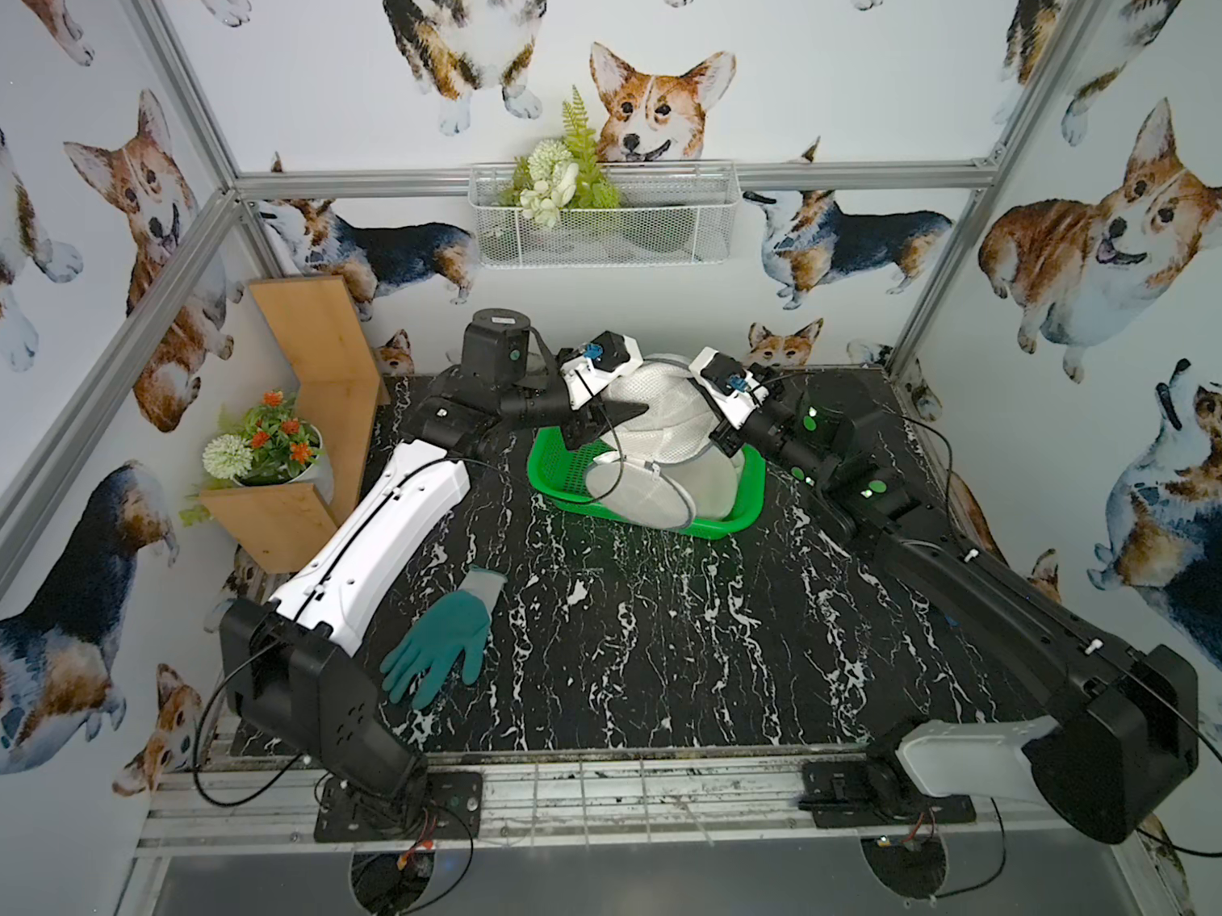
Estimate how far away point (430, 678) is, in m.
0.854
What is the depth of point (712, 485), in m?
1.015
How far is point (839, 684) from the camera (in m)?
0.848
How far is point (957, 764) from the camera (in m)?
0.582
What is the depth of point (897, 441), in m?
1.136
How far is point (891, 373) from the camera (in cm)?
126.5
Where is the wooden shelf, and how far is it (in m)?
(321, 335), 1.050 m
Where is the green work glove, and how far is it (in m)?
(450, 623), 0.911 m
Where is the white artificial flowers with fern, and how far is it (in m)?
(555, 177), 0.807 m
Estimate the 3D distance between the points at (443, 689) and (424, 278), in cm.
69.6
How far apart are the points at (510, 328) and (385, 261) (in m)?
0.600
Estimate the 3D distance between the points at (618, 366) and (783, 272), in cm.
63.7
